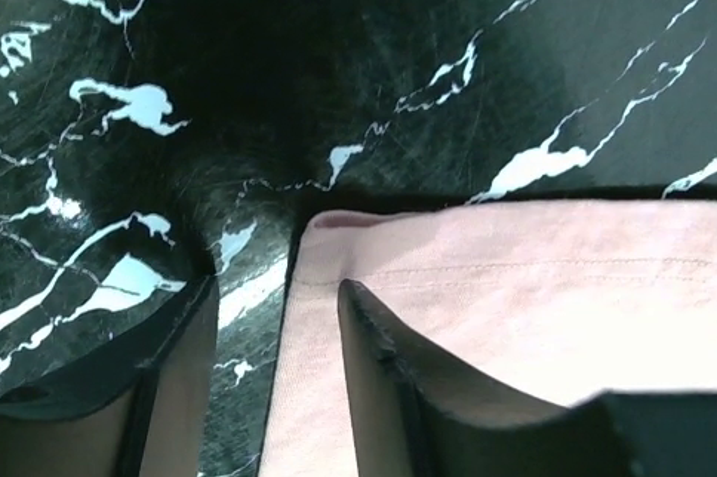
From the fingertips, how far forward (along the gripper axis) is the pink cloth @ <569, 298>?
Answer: 1.6 cm from the fingertips.
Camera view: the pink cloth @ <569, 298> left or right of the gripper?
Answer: I'm going with right.
